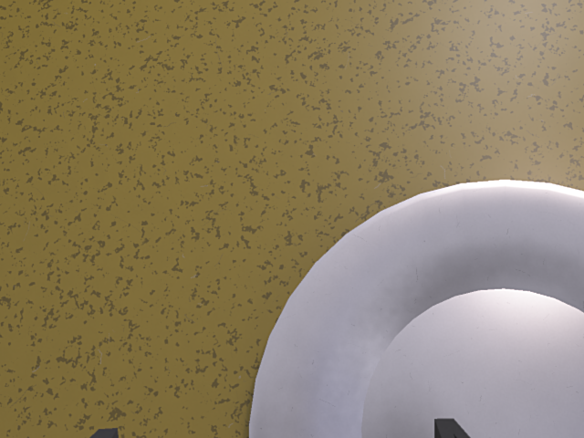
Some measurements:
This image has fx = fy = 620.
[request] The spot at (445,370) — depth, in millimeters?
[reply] Approx. 253 millimeters.
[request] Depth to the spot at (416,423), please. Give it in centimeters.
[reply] Approx. 24.9 centimeters.
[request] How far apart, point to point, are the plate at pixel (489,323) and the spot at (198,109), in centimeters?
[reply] Approx. 17.0 centimeters.
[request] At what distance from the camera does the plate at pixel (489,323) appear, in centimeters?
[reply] Approx. 25.5 centimeters.
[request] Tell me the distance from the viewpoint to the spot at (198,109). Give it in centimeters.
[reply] Approx. 30.7 centimeters.
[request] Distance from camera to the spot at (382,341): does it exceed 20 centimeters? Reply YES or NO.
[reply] YES.
